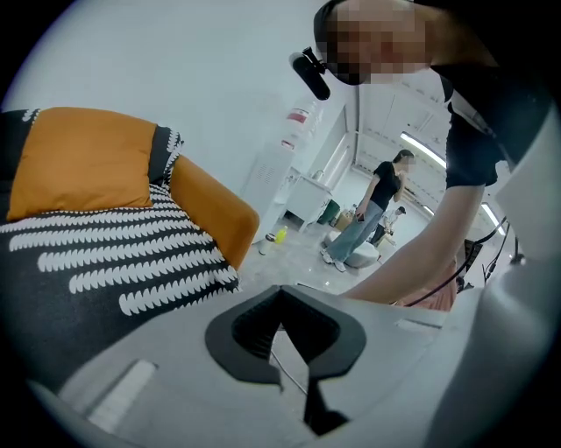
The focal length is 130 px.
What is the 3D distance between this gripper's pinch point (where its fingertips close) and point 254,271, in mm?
988

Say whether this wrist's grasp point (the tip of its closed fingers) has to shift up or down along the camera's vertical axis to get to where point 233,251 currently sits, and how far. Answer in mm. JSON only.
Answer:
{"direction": "down", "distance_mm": 46}

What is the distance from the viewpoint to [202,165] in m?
0.699

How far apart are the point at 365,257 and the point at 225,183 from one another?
2.218 metres

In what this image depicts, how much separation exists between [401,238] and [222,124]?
16.790 ft

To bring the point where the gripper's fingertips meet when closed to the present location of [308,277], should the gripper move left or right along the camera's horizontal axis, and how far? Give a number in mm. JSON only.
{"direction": "right", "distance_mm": 265}

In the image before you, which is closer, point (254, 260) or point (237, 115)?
point (237, 115)

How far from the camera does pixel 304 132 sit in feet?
3.279

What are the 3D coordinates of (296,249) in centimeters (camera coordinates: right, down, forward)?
(19.2, 35.1, 160.3)

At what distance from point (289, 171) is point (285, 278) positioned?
92.7 centimetres

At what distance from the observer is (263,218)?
3.875 feet

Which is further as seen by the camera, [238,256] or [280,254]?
[280,254]

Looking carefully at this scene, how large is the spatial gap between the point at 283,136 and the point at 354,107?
81.79 inches

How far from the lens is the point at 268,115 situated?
82.9 cm

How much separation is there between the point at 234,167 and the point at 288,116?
664 millimetres

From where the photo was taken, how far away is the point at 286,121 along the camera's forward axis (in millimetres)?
984

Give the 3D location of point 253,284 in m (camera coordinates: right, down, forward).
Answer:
(-0.198, 0.459, 0.889)

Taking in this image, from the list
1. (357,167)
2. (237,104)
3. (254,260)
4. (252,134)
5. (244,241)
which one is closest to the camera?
(244,241)

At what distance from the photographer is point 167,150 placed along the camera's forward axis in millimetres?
448

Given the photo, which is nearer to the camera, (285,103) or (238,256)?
(238,256)

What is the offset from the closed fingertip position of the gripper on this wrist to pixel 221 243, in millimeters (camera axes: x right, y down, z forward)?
(-215, 24, 321)

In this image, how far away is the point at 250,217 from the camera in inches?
15.38

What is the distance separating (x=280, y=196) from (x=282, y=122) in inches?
25.76

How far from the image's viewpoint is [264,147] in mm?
997

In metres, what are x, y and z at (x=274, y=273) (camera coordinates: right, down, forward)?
(-0.056, 0.455, 1.106)

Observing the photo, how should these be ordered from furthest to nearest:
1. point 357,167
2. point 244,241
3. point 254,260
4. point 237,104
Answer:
1. point 357,167
2. point 254,260
3. point 237,104
4. point 244,241

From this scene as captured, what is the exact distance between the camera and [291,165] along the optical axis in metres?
1.043
